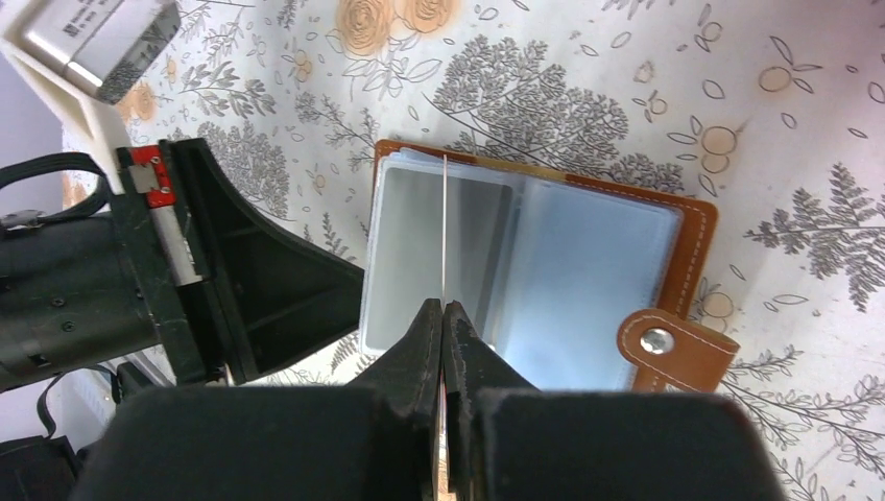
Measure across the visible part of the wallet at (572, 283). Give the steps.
Actual size: about 13.1 cm
Edges: (368, 247), (690, 304)
Size in the image = sqrt((690 - 368)^2 + (304 - 247)^2) = 327 px
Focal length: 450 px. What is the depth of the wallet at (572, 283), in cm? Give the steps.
Distance = focal length * actual size / size in the image = 450 * 13.1 / 327 = 18.0 cm
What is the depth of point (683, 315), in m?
0.171
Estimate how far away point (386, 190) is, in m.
0.189
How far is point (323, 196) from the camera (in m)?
0.268
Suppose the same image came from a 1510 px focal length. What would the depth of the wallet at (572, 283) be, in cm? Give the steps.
Distance = focal length * actual size / size in the image = 1510 * 13.1 / 327 = 60.5 cm
